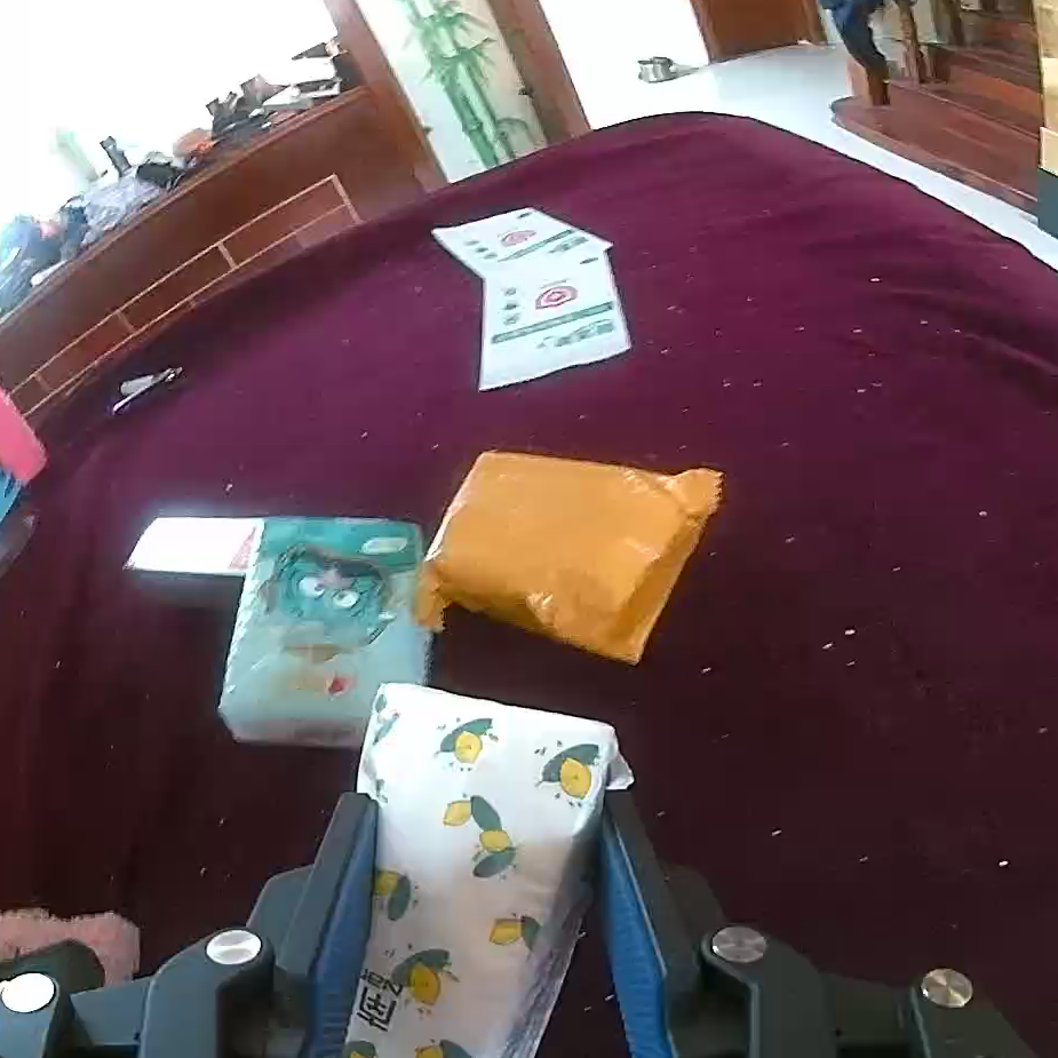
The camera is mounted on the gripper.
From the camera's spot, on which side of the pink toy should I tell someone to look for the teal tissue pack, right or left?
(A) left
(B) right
(B) right
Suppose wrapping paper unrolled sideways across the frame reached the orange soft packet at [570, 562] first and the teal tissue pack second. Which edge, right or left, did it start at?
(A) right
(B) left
(A) right
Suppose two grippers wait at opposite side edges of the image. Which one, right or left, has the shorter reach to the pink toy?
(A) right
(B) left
(B) left
